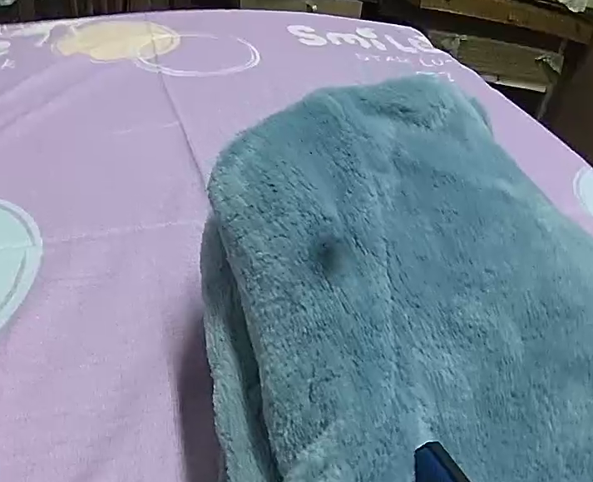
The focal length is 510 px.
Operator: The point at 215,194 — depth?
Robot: The point at 215,194 appears at a camera distance of 17.4 centimetres.
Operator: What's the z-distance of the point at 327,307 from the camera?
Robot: In this image, the depth of the point at 327,307 is roughly 14.2 centimetres.
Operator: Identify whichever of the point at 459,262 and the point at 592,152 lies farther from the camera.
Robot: As for the point at 459,262 and the point at 592,152, the farther away is the point at 592,152.
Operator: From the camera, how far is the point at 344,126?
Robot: The camera is separated from the point at 344,126 by 18.7 centimetres.
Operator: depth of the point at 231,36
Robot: Looking through the camera, the point at 231,36 is about 63.0 centimetres away.
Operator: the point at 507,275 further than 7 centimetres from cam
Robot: Yes
